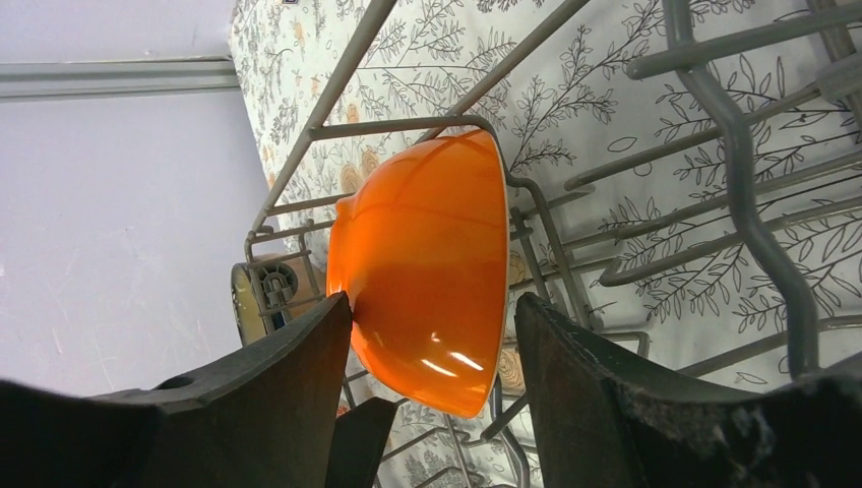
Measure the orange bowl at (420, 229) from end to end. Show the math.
Real span ≈ 8.7 cm
Opposite edges: (413, 399), (421, 142)
Apparent span = sqrt((421 - 413)^2 + (399 - 142)^2) = 257 px
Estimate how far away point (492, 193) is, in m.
0.130
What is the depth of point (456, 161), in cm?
13.9
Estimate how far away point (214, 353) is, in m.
0.552
